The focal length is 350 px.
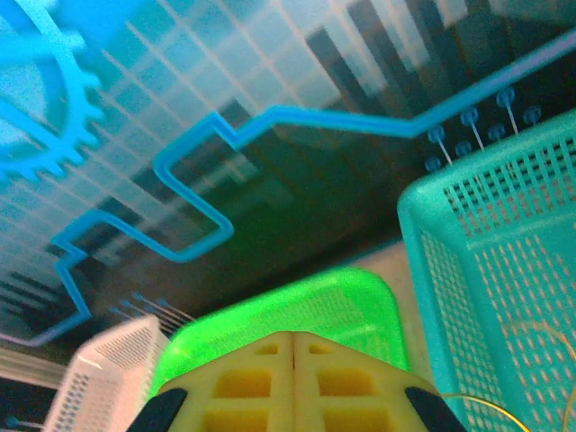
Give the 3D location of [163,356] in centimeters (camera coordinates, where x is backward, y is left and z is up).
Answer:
(-51.7, 18.6, -20.2)

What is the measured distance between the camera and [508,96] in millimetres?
358

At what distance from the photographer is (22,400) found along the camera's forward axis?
76.1 cm

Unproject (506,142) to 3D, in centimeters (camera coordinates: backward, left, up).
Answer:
(-35.2, -21.9, 7.8)

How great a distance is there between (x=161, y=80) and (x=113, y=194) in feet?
0.58

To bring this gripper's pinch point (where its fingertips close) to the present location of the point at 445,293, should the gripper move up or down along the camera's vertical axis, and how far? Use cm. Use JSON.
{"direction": "down", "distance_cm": 3.7}

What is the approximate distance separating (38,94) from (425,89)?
0.39 meters

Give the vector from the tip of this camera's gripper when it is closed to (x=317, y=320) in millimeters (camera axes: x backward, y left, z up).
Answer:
(-365, -35, -97)

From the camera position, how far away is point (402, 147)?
15.85 inches

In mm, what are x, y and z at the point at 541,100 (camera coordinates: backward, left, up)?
(-363, -262, 124)

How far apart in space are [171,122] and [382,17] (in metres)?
0.23

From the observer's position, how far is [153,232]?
1.631 feet

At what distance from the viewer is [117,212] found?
46.7 cm

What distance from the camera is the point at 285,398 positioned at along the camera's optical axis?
0.06m

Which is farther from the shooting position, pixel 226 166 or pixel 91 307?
pixel 91 307

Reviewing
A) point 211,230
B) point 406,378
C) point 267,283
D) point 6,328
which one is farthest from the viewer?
point 6,328

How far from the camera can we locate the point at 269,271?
572 mm

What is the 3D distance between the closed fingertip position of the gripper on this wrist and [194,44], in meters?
0.31

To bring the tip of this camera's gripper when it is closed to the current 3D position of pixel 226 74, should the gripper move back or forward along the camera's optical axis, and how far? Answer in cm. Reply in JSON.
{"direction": "forward", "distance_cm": 24.3}

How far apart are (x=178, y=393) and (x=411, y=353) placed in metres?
0.39

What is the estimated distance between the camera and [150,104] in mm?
357

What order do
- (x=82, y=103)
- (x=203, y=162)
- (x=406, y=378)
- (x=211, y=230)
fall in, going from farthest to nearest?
(x=211, y=230) → (x=203, y=162) → (x=82, y=103) → (x=406, y=378)

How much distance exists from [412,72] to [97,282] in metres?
0.56

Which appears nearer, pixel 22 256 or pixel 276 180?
pixel 276 180

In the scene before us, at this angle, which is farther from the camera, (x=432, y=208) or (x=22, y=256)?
(x=22, y=256)

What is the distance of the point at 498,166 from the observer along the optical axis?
357 mm

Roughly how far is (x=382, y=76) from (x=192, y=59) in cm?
18.2
